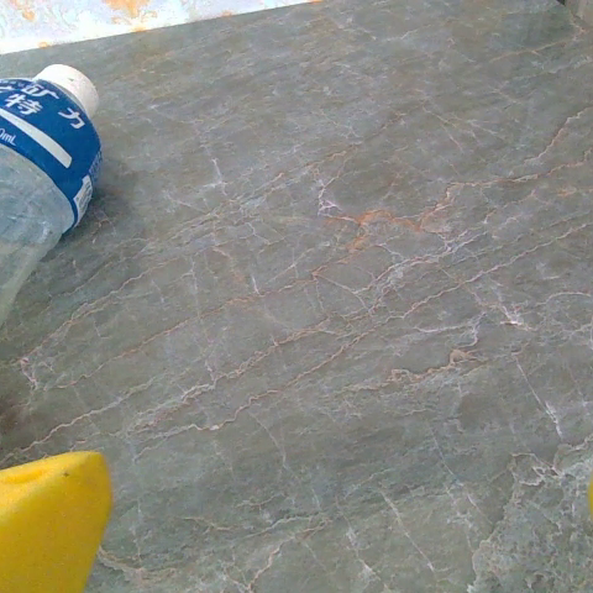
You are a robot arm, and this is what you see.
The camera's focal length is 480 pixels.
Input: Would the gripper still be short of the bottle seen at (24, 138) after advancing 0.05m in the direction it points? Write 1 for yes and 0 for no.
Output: 1
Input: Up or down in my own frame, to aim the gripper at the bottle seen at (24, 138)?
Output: up
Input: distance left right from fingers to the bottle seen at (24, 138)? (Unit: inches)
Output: 5.2in left
